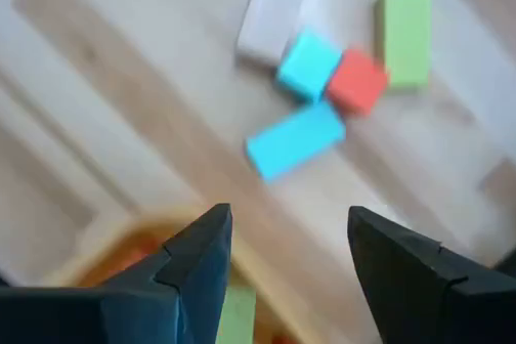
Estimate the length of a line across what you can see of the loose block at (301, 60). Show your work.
Real size ≈ 2.9 cm
Edge pixels: (286, 52), (330, 76)
Size in pixels = √((330 − 286)² + (76 − 52)²) = 50 px
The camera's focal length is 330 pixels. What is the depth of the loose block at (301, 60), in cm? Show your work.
Distance = focal length × real size ÷ size in pixels = 330 × 2.9 ÷ 50 = 19.1 cm
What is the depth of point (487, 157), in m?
0.23
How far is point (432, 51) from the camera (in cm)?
22.0
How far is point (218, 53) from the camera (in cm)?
21.9
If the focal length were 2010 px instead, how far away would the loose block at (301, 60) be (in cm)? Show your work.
Distance = focal length × real size ÷ size in pixels = 2010 × 2.9 ÷ 50 = 116.6 cm
